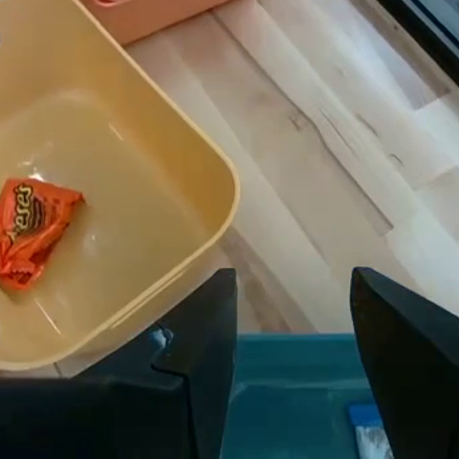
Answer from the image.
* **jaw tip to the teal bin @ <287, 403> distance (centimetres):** 16.8
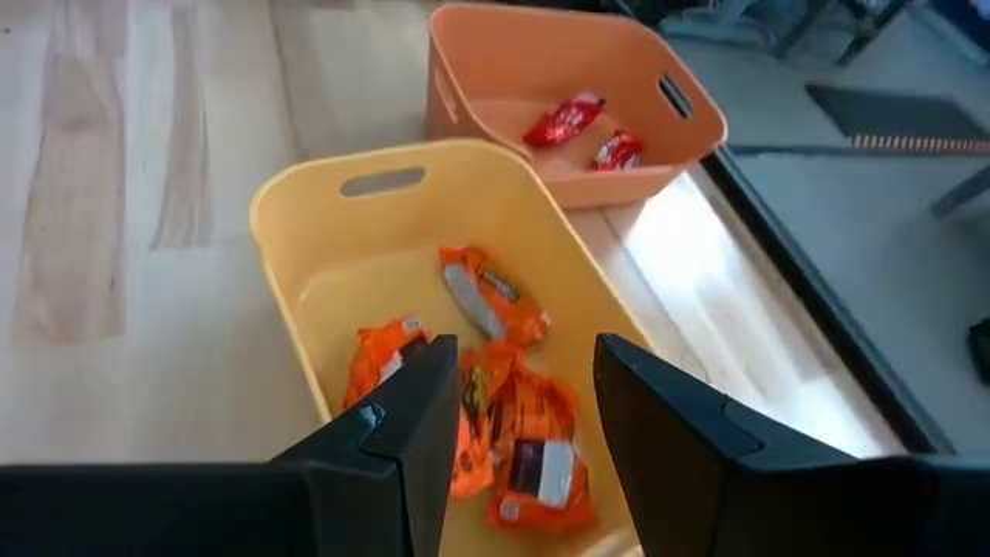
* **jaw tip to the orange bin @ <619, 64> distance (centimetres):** 38.9
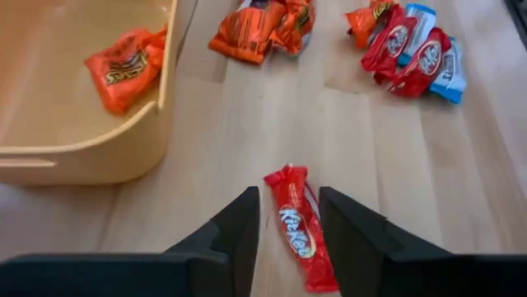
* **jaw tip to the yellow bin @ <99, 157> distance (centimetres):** 9.0
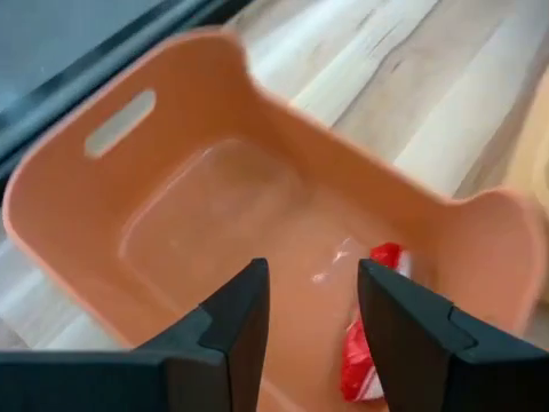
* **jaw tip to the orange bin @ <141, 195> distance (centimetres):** 15.6
